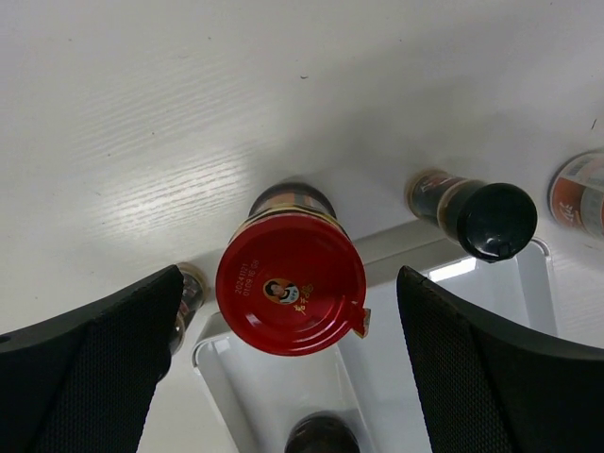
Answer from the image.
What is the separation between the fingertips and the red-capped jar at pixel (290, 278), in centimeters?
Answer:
Approx. 1.0 cm.
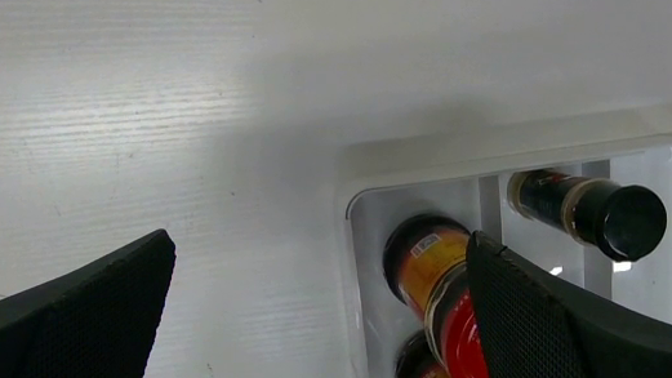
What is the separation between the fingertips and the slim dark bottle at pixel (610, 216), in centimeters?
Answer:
Approx. 18.6 cm.
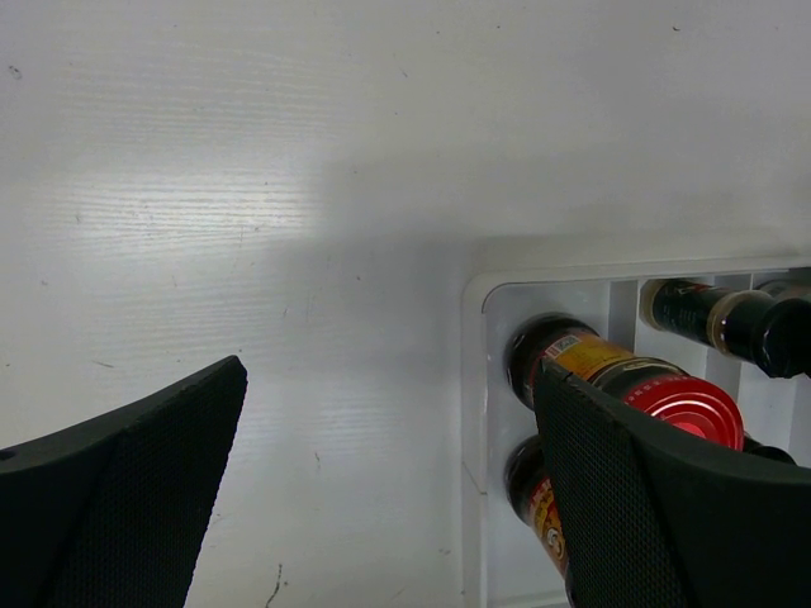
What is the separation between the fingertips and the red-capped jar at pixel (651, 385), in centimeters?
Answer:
Approx. 12.6 cm.
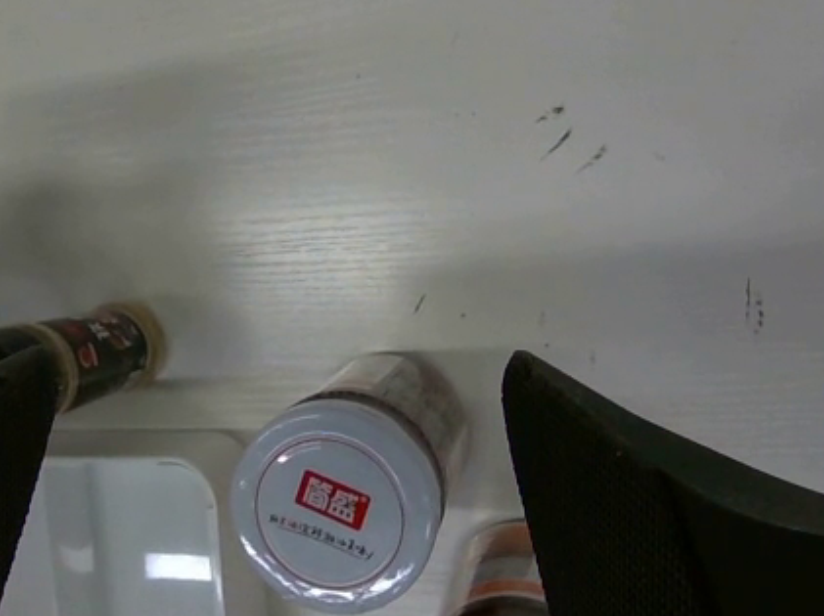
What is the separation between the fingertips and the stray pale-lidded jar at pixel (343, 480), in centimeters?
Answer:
Approx. 8.1 cm.
